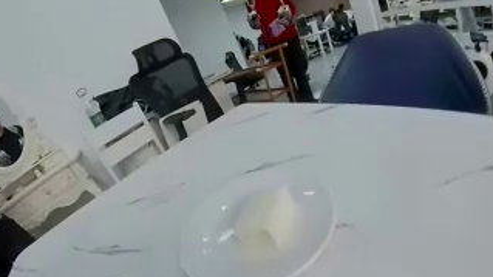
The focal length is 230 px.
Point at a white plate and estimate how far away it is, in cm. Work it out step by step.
Pixel: (214, 259)
Opposite edges: (184, 268), (330, 195)
Size in pixels = sqrt((330 - 184)^2 + (268 - 195)^2) = 163 px
Physical size ≈ 15.3 cm
Depth = focal length * physical size / size in pixels = 230 * 15.3 / 163 = 21.6 cm
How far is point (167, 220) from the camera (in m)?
0.291
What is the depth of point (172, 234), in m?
0.262
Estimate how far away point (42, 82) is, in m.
1.376
